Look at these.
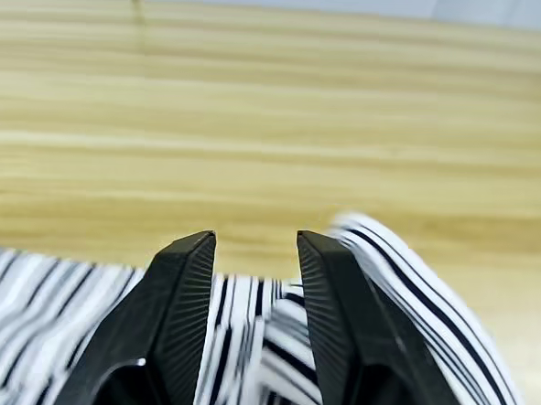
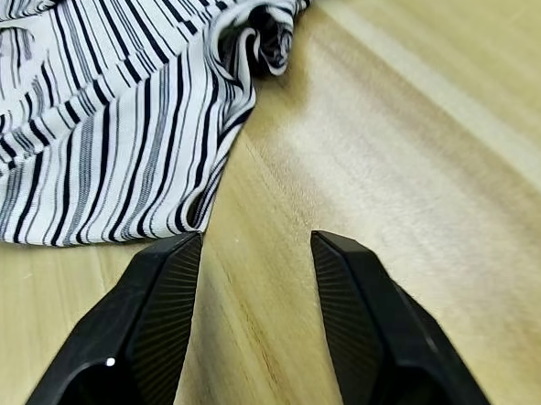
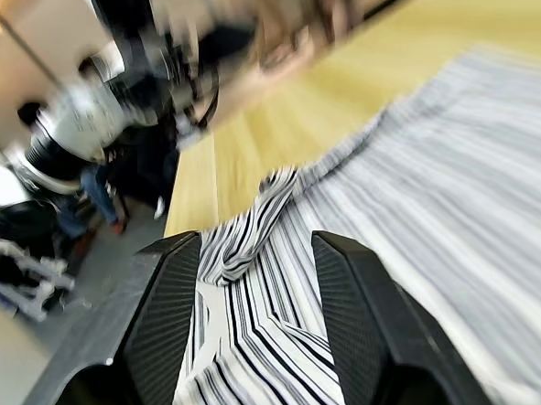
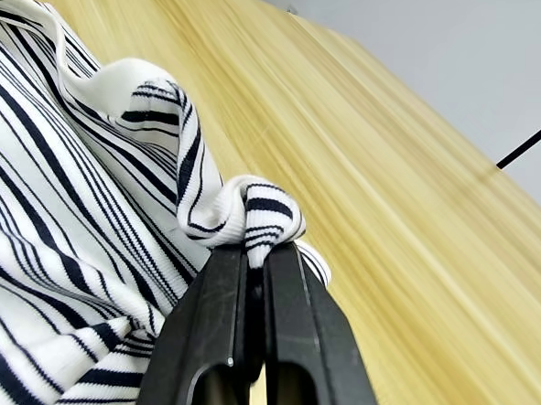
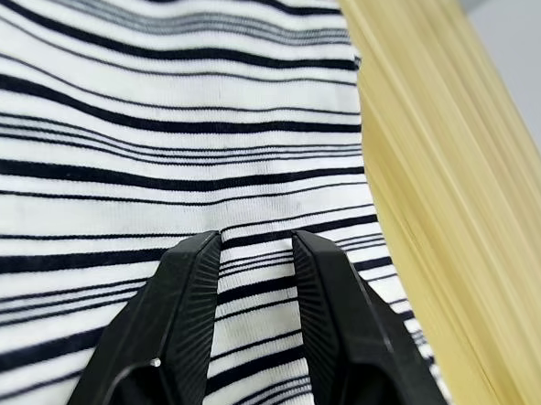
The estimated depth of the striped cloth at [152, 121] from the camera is eleven centimetres.
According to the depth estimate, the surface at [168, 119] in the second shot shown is thirteen centimetres from the camera.
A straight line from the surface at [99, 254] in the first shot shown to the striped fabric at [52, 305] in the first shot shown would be four centimetres long.
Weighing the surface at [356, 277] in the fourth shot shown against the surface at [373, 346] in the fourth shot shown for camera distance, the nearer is the surface at [373, 346] in the fourth shot shown.
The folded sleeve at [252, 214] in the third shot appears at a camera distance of twenty-eight centimetres.
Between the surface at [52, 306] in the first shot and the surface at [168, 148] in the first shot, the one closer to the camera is the surface at [52, 306] in the first shot.
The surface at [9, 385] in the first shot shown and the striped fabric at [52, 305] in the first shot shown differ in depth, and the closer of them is the surface at [9, 385] in the first shot shown.
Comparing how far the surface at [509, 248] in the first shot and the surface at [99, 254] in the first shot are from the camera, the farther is the surface at [509, 248] in the first shot.
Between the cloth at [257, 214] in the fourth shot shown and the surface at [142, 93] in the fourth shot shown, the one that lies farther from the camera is the surface at [142, 93] in the fourth shot shown.
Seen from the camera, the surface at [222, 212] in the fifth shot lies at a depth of eleven centimetres.
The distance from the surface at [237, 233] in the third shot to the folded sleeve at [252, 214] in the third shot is three centimetres.
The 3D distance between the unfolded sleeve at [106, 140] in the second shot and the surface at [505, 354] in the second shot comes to sixteen centimetres.
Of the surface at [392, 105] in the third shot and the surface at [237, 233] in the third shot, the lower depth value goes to the surface at [237, 233] in the third shot.
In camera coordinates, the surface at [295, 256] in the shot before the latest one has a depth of seven centimetres.
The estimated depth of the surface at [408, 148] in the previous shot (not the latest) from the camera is forty-seven centimetres.
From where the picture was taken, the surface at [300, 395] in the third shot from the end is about sixteen centimetres away.
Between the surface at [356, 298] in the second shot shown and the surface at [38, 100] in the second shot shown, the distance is twenty-two centimetres.
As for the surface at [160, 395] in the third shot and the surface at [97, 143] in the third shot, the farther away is the surface at [97, 143] in the third shot.
